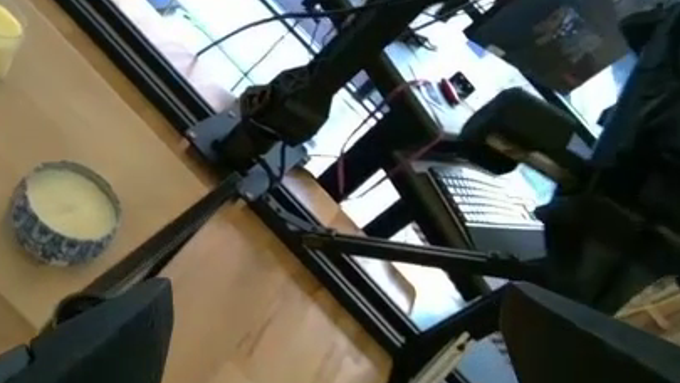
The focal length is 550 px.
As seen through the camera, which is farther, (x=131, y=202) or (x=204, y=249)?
(x=204, y=249)

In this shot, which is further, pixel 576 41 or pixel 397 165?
pixel 576 41

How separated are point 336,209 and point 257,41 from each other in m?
2.292

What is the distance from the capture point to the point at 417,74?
1.074 m

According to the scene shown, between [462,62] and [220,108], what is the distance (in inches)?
28.03

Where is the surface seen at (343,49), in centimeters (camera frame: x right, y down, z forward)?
(0.2, -15.6, 60.9)

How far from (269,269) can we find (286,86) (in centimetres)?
22.6

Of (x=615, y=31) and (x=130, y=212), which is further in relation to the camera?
(x=615, y=31)

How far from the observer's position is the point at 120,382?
0.077 metres

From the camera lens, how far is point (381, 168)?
1062 millimetres

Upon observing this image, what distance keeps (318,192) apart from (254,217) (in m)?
0.159

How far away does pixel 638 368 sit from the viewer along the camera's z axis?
0.241 feet

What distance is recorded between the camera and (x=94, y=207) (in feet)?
1.048

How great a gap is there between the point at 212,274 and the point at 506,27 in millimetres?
685

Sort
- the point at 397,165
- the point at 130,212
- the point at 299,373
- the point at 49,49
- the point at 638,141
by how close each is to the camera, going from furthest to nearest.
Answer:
the point at 397,165
the point at 299,373
the point at 49,49
the point at 130,212
the point at 638,141

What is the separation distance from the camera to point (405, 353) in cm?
73.9

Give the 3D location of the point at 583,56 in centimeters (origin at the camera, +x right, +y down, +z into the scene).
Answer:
(51.6, -28.8, 122.5)

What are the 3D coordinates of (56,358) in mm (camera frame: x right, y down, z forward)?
(-36, 22, 66)

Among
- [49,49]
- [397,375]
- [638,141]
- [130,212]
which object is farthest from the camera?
[397,375]

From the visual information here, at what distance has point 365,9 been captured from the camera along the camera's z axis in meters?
0.579

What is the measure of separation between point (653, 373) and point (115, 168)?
0.385 meters

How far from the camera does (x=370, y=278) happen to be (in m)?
0.790

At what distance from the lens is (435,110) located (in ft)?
3.408
